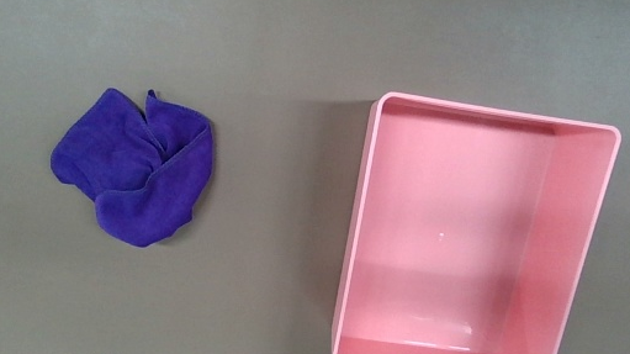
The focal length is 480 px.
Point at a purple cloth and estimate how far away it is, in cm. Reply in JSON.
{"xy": [143, 168], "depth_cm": 54.3}
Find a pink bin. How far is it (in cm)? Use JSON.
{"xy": [478, 202], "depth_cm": 58.0}
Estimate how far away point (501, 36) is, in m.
0.540
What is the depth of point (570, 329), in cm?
61.9
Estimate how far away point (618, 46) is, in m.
0.542
